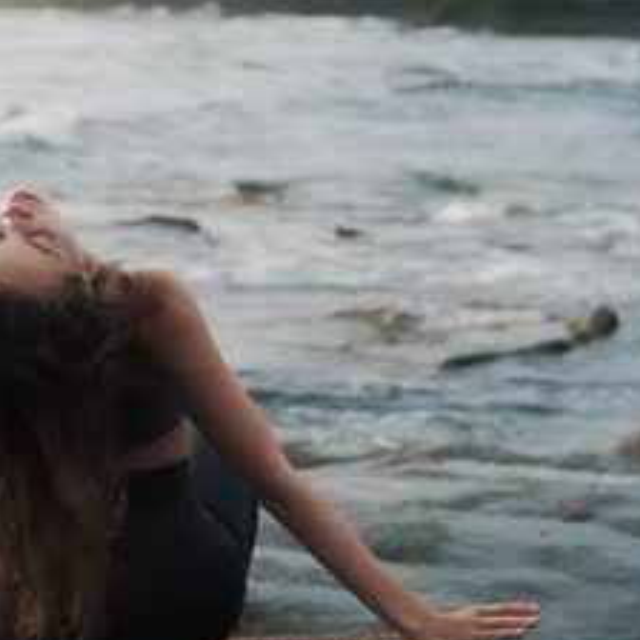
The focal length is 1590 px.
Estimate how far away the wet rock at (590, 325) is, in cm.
959.4
